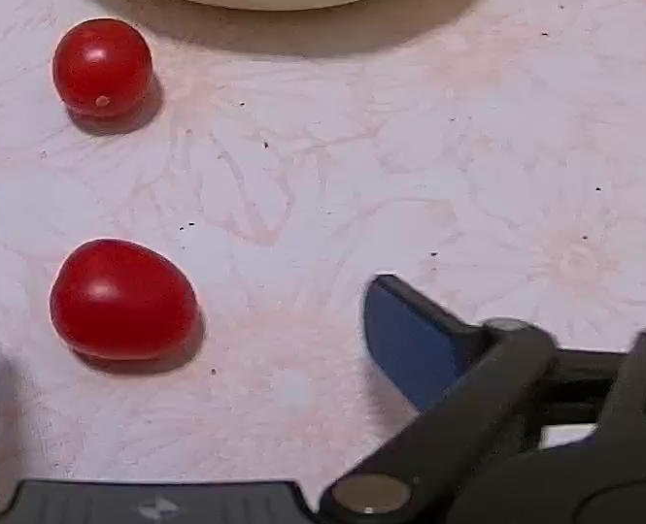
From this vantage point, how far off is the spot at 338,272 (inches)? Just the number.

8.1

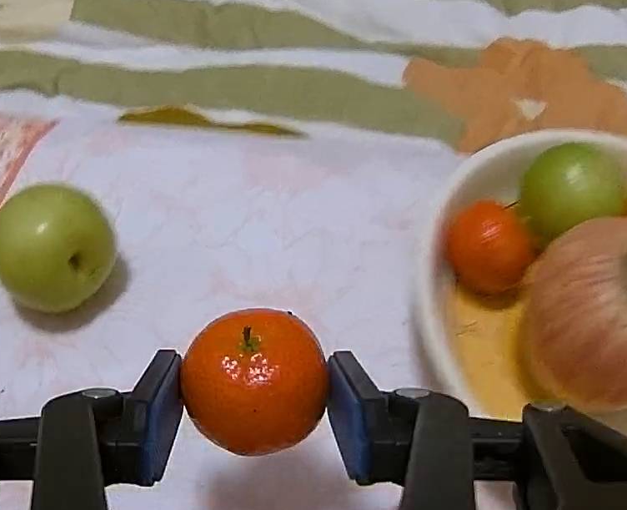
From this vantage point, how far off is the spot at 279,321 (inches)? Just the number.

5.4

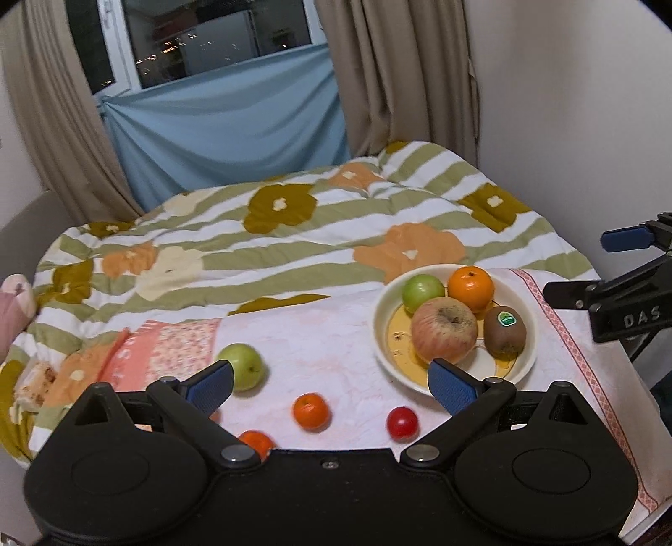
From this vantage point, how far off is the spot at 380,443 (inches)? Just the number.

11.0

